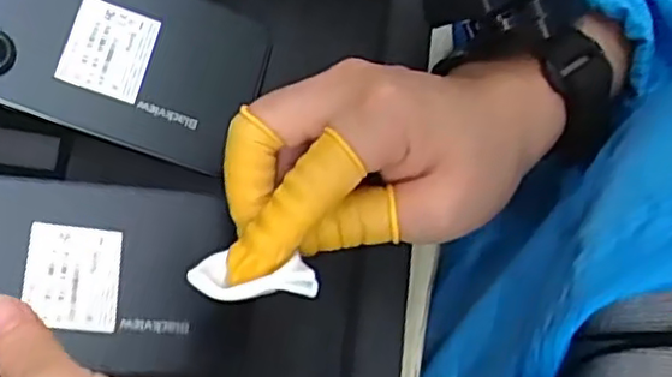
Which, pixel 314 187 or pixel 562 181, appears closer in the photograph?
pixel 314 187

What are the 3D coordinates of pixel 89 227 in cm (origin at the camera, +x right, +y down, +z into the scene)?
(-9.8, 1.6, 29.4)

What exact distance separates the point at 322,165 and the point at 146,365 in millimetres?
103

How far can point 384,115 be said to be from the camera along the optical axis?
253mm

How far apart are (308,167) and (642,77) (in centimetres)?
14.6

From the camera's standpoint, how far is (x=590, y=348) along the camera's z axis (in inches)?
10.06

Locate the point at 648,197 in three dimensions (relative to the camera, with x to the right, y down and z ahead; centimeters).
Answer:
(8.8, 0.2, 23.6)

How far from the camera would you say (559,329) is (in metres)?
0.249

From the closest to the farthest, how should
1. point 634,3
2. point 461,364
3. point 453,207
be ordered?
point 453,207 < point 634,3 < point 461,364

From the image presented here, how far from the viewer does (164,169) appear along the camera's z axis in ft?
1.045

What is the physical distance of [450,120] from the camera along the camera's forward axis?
265 mm

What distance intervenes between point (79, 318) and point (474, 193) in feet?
0.491

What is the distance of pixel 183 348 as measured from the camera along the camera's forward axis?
0.288m

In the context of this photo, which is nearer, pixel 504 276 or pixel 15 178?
pixel 15 178

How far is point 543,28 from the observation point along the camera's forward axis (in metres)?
0.293

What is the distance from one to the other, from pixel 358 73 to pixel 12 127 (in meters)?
0.145

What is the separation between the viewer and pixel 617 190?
0.251 metres

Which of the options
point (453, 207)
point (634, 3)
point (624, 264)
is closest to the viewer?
point (624, 264)

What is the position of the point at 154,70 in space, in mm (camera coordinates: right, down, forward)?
(-79, -52, 321)

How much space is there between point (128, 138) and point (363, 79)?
0.112m

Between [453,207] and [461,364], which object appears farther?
[461,364]

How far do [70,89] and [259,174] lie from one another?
0.335 feet

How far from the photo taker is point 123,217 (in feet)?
0.984
